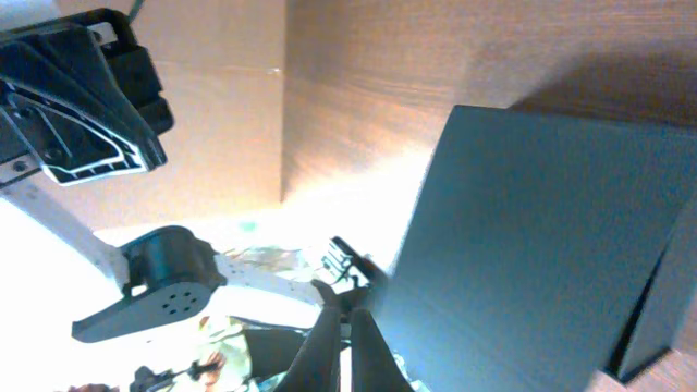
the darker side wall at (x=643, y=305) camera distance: 23.7 cm
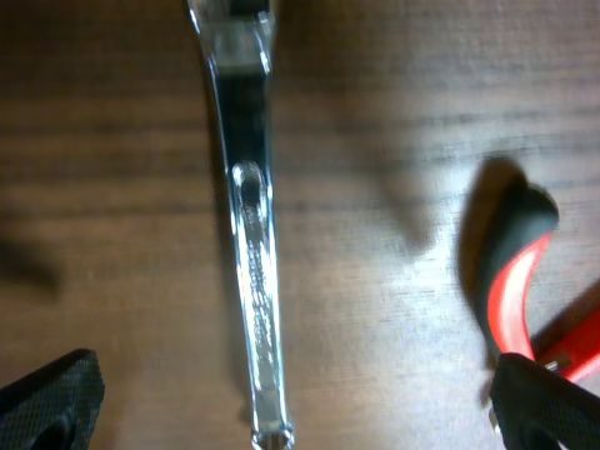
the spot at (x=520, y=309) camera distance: 10.8 cm
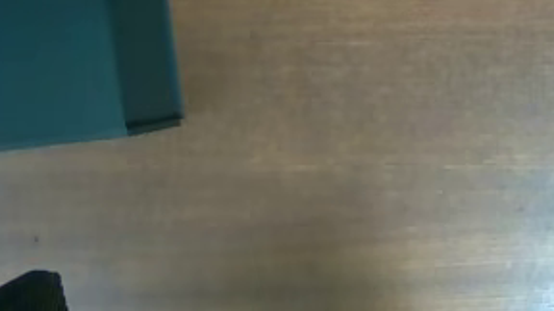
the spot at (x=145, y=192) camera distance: 41.1 cm
